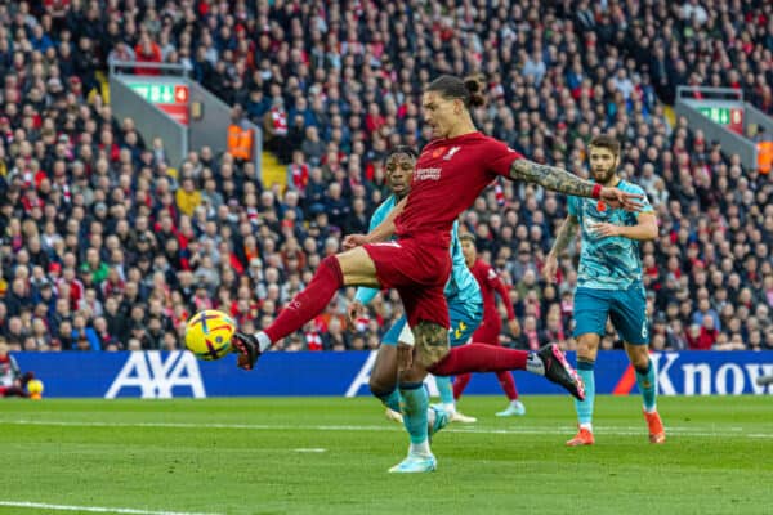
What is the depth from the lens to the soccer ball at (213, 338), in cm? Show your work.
Edges: (184, 332), (236, 332)
Real size across the line of sight ≈ 30.0 cm
Apparent size = 236 - 184 = 52 px
Focal length ≈ 1720 px
Depth = focal length × real size / apparent size = 1720 × 30.0 / 52 = 992.3 cm
